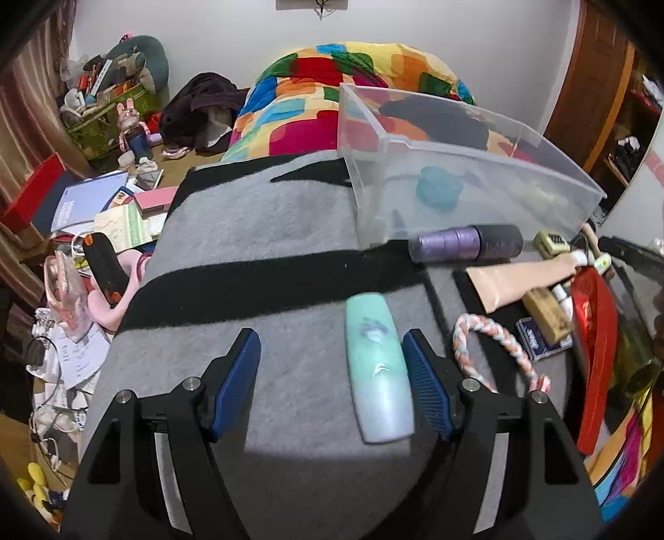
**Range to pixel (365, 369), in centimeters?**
~10.2 cm

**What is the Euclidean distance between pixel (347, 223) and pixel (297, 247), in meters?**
~0.041 m

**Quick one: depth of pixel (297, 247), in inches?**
~6.3 in

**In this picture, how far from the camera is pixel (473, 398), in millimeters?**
~64 mm

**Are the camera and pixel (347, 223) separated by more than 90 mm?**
Yes

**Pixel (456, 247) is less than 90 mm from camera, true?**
No

